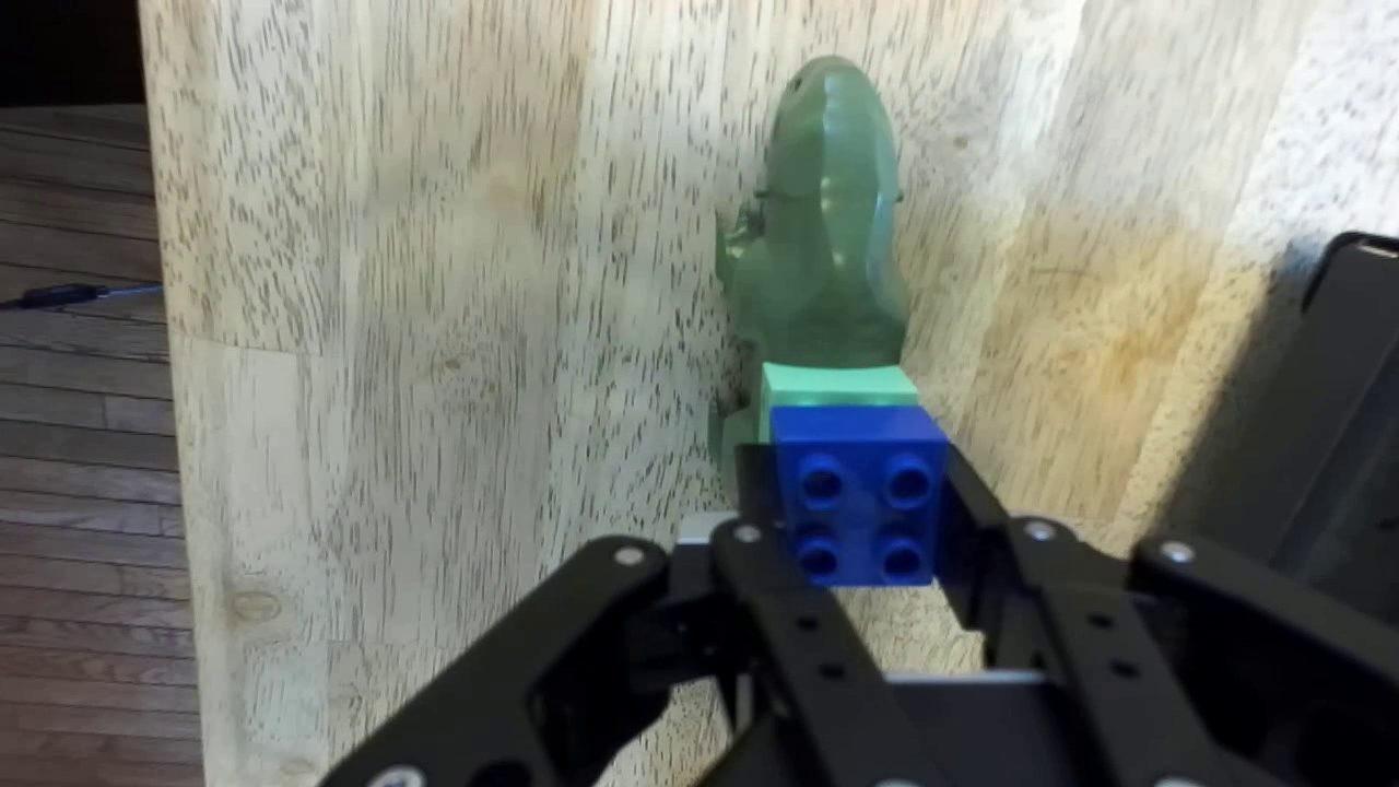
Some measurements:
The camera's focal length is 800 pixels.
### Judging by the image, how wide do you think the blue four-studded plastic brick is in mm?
29 mm.

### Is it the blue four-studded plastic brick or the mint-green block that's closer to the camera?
The blue four-studded plastic brick.

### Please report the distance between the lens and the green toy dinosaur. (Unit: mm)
180 mm.

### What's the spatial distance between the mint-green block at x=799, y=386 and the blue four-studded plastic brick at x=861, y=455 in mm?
31 mm.

